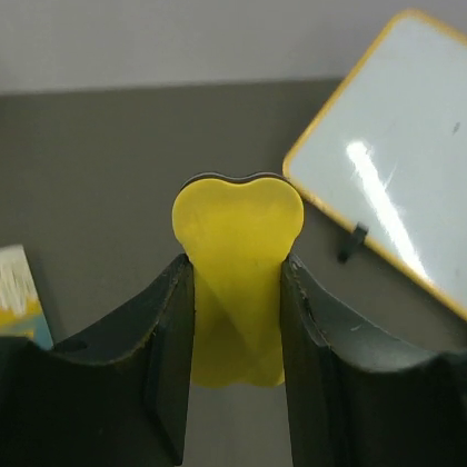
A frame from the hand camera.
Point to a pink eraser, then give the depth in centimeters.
Not visible.
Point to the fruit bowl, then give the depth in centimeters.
Not in view.
